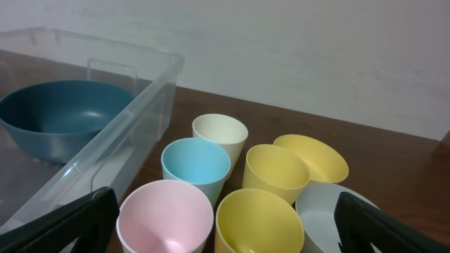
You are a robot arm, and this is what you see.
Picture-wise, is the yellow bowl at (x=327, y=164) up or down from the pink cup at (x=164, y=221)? Up
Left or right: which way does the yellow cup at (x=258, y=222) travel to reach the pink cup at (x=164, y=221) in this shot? Left
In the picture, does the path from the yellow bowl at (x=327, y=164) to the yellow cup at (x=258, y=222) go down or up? Down
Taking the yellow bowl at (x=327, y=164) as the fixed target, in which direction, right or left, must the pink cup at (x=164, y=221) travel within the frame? Right
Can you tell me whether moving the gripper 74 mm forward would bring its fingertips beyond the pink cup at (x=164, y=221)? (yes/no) No
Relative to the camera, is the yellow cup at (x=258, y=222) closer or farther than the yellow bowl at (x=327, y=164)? Closer
